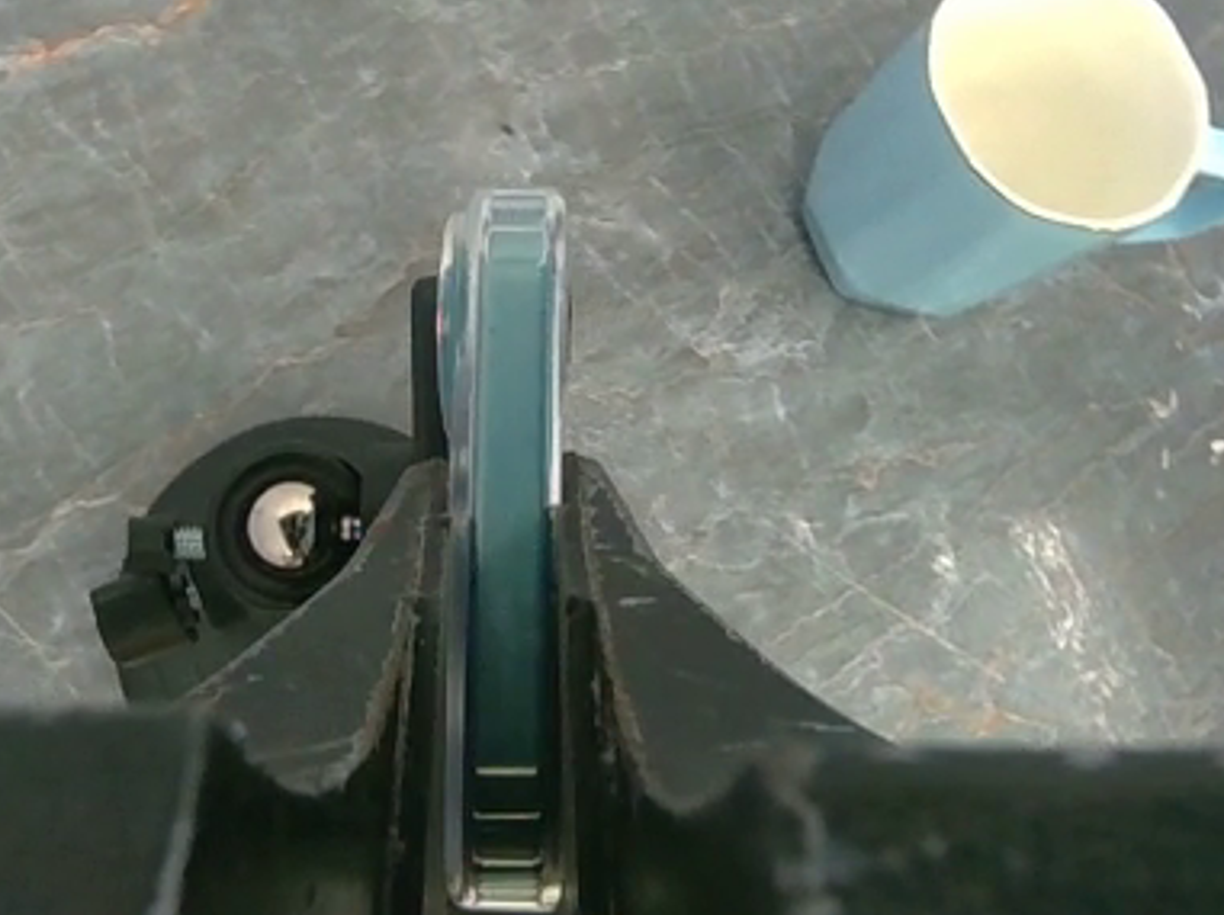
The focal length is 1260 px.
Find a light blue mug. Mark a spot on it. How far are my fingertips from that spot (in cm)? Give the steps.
Where the fingertips would meet: pixel (512, 489), depth ≈ 14.9 cm
Light blue mug: pixel (1032, 133), depth ≈ 34.7 cm
Ahead = object depth - fingertip depth = 34.7 - 14.9 = 19.8 cm
Right of the fingertips ≈ 14.2 cm
Down from the fingertips ≈ -7.3 cm
Total distance = √(ahead² + right² + down²) = √(19.8² + 14.2² + (-7.3)²) = 25.4 cm
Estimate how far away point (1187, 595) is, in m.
0.42
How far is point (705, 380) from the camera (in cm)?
40.8
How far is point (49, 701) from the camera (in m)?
0.34
